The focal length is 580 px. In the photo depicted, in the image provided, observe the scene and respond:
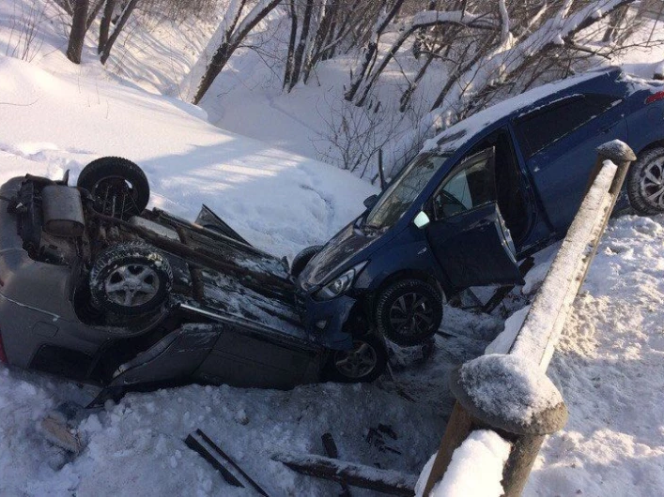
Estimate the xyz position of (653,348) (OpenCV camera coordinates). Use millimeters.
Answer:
(2303, 718, 4227)

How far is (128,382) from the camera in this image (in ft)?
12.8

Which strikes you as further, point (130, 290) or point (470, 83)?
point (470, 83)

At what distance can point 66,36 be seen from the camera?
14.6 meters

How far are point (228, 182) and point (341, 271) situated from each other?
340 cm

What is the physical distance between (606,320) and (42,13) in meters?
13.1

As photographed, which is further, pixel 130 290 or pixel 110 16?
pixel 110 16

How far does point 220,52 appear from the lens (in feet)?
42.1

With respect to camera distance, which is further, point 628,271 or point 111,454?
point 628,271

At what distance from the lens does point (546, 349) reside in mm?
2124

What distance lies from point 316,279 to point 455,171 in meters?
1.50

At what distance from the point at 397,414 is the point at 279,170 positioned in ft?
15.4

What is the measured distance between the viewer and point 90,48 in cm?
1580

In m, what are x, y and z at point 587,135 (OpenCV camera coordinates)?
(2.41, -1.07, 5.55)

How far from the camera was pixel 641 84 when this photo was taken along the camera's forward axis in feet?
19.2

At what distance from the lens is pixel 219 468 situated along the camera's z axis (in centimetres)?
363

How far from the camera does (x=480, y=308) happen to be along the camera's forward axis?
598cm

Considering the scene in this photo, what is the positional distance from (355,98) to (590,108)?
37.1 ft

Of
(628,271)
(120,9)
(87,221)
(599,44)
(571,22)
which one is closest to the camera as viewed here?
(87,221)

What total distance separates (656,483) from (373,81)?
14357 millimetres

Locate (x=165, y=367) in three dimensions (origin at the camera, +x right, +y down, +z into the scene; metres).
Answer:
(-1.14, 0.81, 3.96)

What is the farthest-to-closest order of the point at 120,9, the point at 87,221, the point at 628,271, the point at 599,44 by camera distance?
the point at 120,9
the point at 599,44
the point at 628,271
the point at 87,221

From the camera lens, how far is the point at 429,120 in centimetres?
1044
